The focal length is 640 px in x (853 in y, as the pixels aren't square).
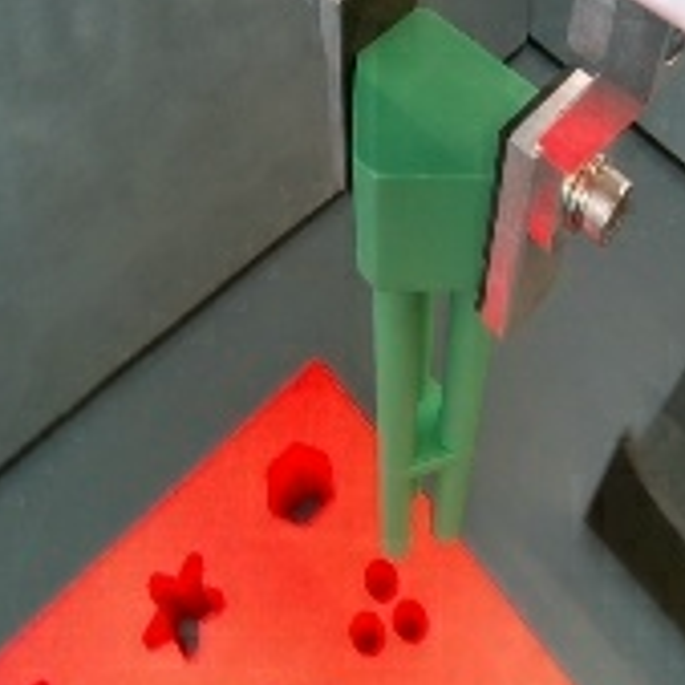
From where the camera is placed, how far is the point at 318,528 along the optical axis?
0.315m

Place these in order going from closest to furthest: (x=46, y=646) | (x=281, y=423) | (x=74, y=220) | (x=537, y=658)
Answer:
1. (x=537, y=658)
2. (x=46, y=646)
3. (x=281, y=423)
4. (x=74, y=220)

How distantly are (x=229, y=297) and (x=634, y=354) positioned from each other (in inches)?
10.89

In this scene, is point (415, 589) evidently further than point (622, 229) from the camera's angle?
No

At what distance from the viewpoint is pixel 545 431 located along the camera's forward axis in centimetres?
38.5

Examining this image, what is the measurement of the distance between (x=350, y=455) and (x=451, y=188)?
0.705 ft

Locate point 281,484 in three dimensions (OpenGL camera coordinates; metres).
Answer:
(-0.032, -0.058, -0.349)

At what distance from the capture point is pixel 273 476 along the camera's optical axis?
1.111ft

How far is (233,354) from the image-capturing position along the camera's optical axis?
1.404 feet

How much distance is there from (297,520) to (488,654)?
0.128 meters

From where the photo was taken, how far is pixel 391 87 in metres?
0.136

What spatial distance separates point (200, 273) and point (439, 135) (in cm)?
33.5

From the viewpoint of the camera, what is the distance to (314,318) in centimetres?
43.7

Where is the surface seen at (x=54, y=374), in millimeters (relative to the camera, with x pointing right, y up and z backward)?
(-177, -15, -407)

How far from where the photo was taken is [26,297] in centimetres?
39.5

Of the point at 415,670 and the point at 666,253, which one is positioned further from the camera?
the point at 666,253

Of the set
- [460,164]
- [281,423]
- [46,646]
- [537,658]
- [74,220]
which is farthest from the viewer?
[74,220]

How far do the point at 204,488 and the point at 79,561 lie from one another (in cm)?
9.7

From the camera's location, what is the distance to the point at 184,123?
1.404 ft

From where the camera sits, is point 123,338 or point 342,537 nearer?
point 342,537

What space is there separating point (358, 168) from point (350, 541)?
0.663 ft

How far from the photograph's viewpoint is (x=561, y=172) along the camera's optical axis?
0.111m

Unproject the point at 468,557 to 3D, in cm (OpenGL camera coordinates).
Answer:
(6.1, -7.8, -30.2)
